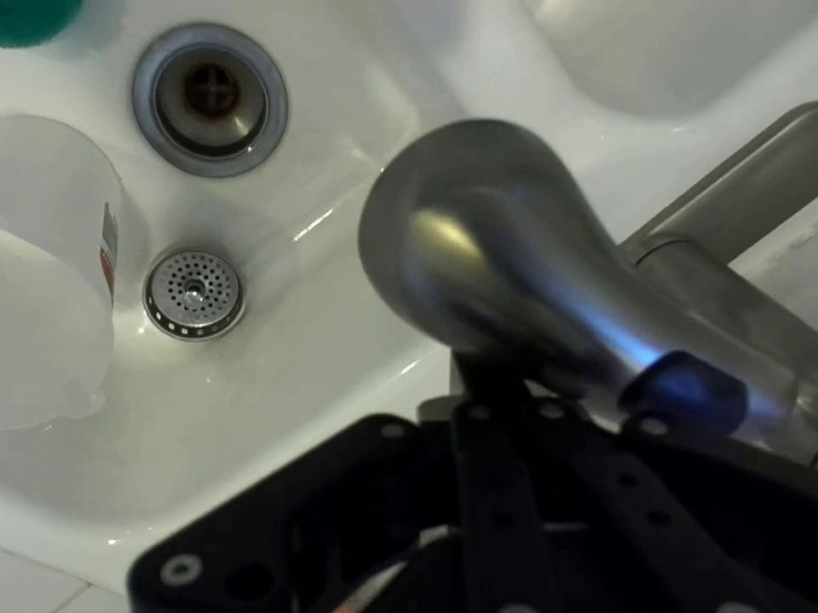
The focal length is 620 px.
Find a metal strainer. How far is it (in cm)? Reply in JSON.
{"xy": [194, 286], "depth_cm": 52.8}
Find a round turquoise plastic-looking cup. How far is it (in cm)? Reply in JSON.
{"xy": [9, 24], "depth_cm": 38.4}
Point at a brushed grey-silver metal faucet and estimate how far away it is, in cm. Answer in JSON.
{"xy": [498, 266], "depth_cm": 14.1}
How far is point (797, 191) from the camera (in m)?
0.371
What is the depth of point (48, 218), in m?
0.325
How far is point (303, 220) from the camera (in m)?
0.540
